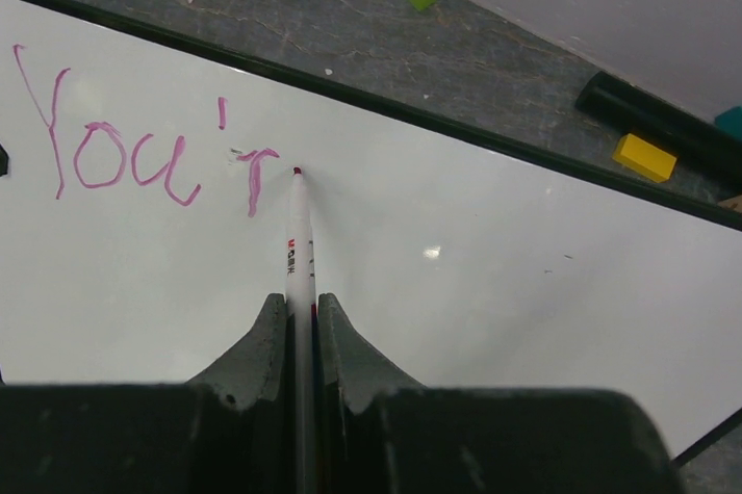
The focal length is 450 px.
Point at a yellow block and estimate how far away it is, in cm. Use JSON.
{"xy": [638, 155], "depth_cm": 42.3}
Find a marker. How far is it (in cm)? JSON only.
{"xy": [301, 262], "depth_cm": 15.1}
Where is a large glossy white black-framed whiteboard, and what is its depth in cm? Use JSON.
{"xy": [518, 278], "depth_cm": 19.9}
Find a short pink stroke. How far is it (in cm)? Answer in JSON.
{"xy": [99, 125], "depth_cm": 20.5}
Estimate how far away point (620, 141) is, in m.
0.433
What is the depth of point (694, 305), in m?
0.190
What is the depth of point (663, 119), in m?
0.417
